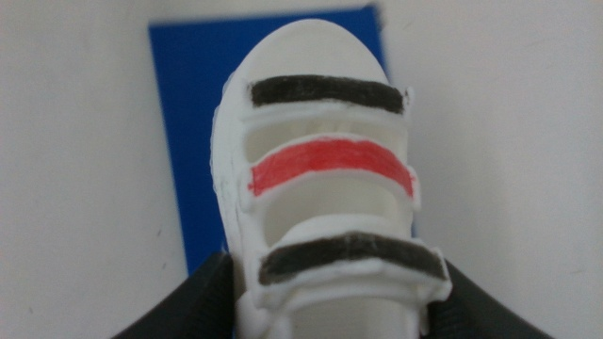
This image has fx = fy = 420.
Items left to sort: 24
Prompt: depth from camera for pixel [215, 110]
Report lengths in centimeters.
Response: Around 18 cm

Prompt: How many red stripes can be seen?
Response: There is one red stripe.

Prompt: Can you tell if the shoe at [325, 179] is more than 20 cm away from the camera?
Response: No

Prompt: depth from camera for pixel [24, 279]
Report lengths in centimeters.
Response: Around 17 cm

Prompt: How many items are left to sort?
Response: 24 items

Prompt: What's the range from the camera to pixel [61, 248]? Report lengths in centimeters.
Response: Around 17 cm

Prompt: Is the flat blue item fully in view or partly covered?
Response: Partly covered

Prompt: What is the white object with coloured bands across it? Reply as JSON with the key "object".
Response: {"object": "shoe"}

